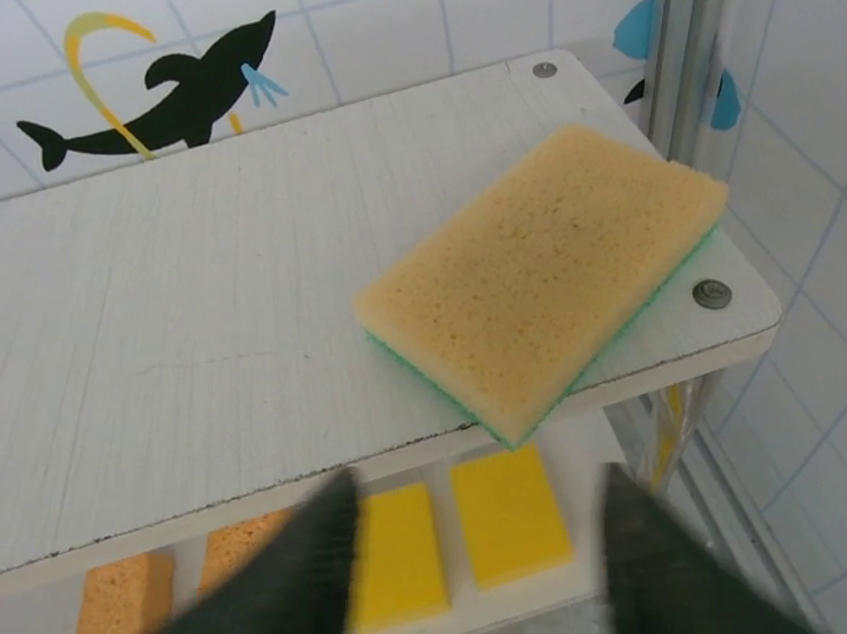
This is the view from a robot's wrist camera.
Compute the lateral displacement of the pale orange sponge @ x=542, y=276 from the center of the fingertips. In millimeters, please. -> Roughly 20 mm to the right.
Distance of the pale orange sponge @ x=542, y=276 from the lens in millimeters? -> Roughly 178 mm from the viewpoint.
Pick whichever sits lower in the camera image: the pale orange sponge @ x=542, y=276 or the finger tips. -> The finger tips are lower in the camera image.
